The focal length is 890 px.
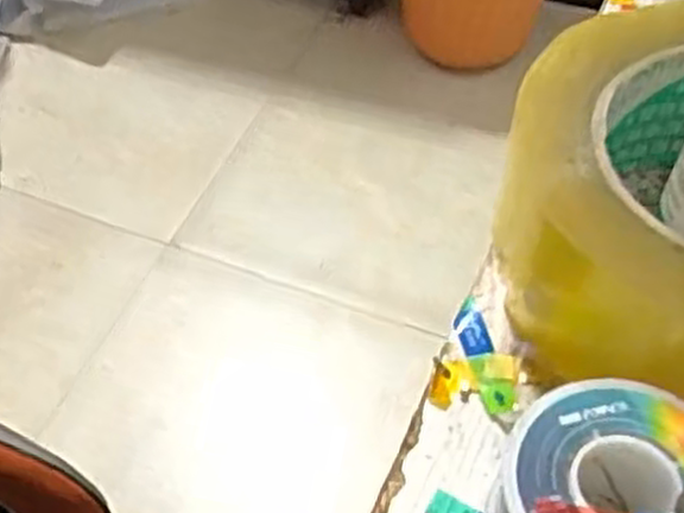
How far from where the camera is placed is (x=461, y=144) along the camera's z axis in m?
1.36

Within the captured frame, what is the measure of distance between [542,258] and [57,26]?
1449mm

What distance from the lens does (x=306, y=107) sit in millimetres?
1458

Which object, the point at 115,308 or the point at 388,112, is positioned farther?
the point at 388,112

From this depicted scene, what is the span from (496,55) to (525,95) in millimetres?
1339

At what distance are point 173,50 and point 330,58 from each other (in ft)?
0.91

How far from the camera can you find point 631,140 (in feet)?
0.95

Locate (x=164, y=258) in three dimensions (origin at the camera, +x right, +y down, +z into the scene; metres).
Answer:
(-0.251, 0.005, 1.246)

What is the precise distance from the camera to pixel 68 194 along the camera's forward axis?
130.3 cm

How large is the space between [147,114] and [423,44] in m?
0.51

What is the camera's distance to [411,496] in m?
0.23

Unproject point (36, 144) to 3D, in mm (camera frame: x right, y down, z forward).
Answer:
(-464, -165, 1357)

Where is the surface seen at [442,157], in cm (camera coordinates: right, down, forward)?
(14.1, -13.7, 132.0)

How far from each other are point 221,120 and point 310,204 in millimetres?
239

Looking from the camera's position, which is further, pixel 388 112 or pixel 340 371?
pixel 388 112

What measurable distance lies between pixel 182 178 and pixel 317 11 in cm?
48.4

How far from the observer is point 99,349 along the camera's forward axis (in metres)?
1.15

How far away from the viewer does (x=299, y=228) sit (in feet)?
4.10

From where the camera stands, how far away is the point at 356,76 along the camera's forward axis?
5.086 ft

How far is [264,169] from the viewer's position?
52.16 inches
